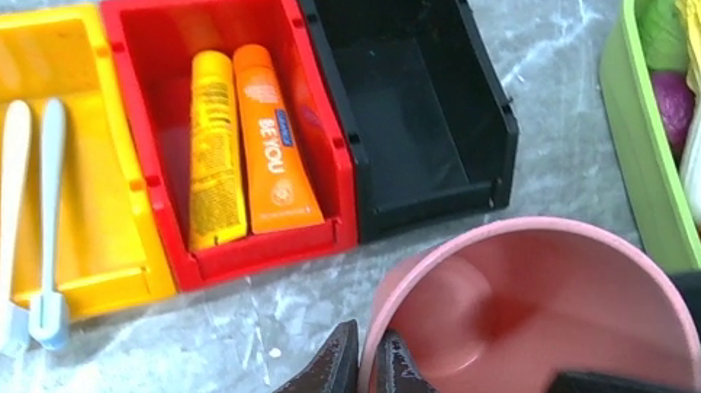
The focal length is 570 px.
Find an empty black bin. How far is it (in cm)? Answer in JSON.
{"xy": [411, 80], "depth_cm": 46.7}
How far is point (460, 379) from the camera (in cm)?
22.3
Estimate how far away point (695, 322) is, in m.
0.175
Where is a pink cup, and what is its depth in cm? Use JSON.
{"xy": [542, 312], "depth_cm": 19.9}
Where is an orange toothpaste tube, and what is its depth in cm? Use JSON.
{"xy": [277, 138], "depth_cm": 38.5}
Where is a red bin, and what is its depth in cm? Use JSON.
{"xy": [150, 51], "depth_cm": 38.0}
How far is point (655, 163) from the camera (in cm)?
42.6
